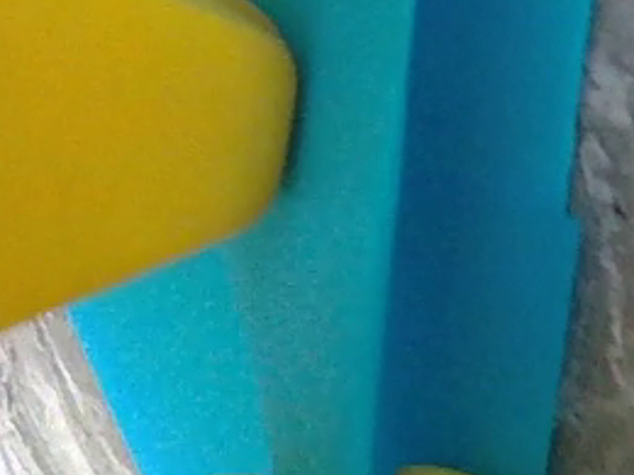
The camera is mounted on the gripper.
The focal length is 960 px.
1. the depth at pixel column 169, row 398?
About 12.3cm.
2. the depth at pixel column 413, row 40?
About 8.2cm.
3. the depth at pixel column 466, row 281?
About 8.6cm.
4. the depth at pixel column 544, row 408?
About 8.4cm.
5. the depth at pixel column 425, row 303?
About 8.7cm.
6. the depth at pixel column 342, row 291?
About 9.2cm.
